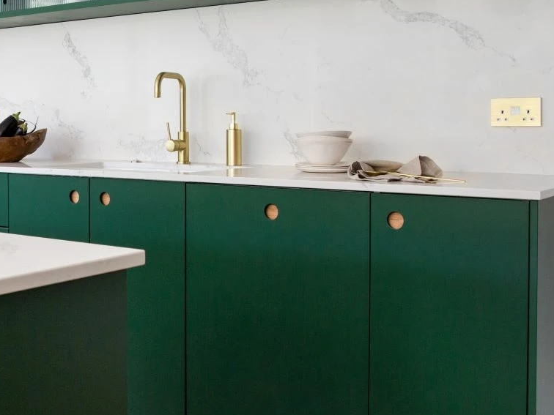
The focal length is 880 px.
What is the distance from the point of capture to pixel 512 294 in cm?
208

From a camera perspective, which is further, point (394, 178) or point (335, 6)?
point (335, 6)

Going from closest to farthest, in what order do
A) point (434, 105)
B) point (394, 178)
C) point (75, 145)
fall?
point (394, 178) → point (434, 105) → point (75, 145)

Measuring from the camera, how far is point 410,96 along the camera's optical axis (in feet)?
9.17

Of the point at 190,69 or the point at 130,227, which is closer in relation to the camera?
the point at 130,227

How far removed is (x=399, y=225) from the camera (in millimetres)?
2217

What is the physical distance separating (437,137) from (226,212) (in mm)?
717

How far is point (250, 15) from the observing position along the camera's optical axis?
121 inches

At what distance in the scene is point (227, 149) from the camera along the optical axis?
3.06 meters

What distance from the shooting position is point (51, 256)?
1254 millimetres

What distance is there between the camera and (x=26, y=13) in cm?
332

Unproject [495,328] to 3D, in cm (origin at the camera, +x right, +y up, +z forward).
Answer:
(49, -27, 212)

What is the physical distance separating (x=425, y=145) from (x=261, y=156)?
597 millimetres

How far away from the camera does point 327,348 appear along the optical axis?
2.35 metres

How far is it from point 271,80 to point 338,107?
28cm

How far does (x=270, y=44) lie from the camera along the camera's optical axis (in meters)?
3.04

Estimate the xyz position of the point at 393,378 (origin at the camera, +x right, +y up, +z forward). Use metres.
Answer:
(0.28, -0.42, 2.26)

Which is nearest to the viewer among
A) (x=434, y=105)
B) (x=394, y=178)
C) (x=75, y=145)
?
(x=394, y=178)

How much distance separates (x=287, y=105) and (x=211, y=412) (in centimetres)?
107

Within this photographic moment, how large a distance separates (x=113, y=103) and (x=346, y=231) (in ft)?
4.93

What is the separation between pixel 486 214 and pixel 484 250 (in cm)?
8

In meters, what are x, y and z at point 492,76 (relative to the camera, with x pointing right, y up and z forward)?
(0.62, 0.39, 2.67)

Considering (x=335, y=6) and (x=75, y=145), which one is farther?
(x=75, y=145)
